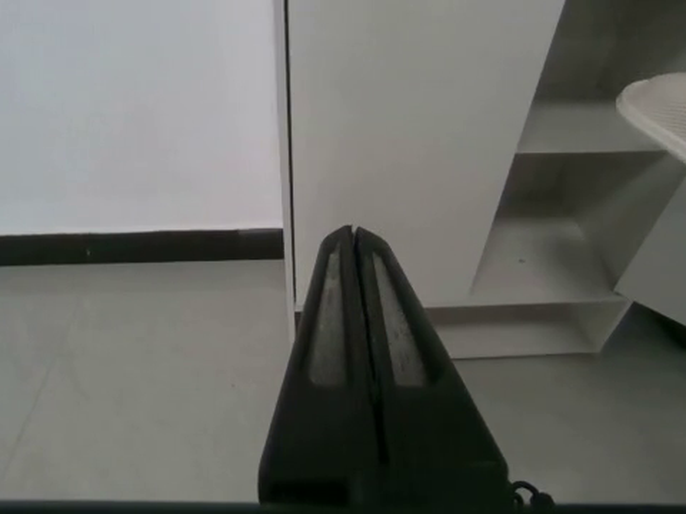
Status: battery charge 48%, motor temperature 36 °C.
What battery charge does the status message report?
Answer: The status message reports a battery charge of 48%.
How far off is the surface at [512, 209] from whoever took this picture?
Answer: 744 mm
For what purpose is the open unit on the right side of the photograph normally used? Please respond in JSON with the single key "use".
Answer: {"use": "storing items"}
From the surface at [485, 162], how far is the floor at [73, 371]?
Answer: 607 mm
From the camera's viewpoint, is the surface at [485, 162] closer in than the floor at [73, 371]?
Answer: yep
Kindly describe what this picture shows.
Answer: The picture shows a closed black gripper pointing towards a pale cabinet with open shelves, which stands on a light grey floor beside a white wall with a dark skirting strip.
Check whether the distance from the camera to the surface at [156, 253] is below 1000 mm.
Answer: yep
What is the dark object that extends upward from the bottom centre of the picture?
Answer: It is a black two-fingered gripper with its fingers closed together.
